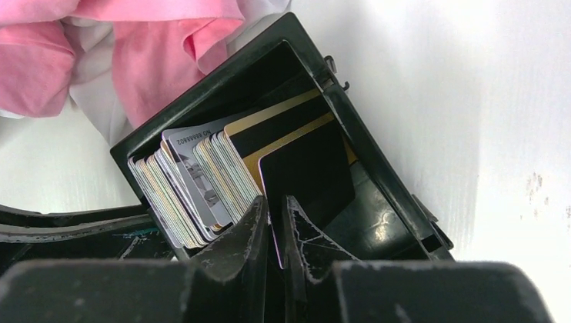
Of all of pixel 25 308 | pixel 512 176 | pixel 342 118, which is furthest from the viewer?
pixel 512 176

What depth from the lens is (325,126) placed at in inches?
7.96

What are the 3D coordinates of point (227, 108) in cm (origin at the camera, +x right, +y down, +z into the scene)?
(-3.4, -3.1, 19.5)

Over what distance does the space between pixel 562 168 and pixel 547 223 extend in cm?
3.6

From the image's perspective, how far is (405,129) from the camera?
224 mm

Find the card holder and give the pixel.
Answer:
[384,201]

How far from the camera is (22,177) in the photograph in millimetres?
282

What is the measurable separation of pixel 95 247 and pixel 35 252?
26 mm

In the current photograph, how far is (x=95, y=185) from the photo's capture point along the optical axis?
271mm

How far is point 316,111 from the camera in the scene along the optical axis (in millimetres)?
203

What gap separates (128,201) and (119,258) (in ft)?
0.326

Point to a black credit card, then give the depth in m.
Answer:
(307, 171), 0.187 m

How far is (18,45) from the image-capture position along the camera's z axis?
0.703 feet

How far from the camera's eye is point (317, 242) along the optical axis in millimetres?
90

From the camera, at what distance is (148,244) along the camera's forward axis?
187 millimetres

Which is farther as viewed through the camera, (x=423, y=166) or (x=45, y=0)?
(x=423, y=166)

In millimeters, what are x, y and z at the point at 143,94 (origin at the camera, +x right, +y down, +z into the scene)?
(-96, -45, 221)

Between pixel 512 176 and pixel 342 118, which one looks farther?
pixel 512 176

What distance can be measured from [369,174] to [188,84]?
0.142 meters
